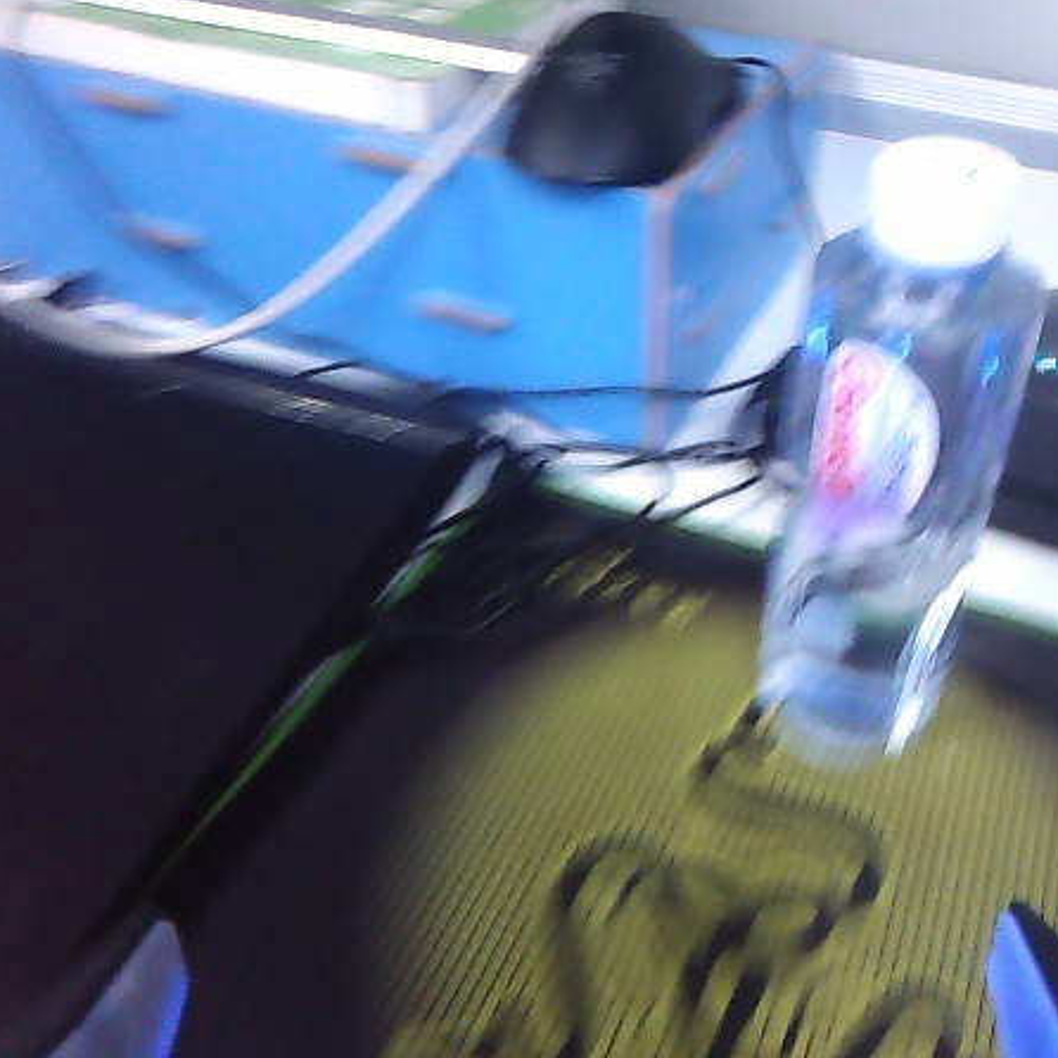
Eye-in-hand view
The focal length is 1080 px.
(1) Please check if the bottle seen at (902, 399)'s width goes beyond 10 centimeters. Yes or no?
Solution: No.
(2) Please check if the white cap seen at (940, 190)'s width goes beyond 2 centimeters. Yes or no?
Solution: Yes.
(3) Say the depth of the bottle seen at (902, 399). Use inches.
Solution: 10.0 inches.
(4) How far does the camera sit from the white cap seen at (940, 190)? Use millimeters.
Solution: 242 millimeters.
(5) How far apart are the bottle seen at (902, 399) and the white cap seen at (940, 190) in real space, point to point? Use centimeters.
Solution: 4.8 centimeters.
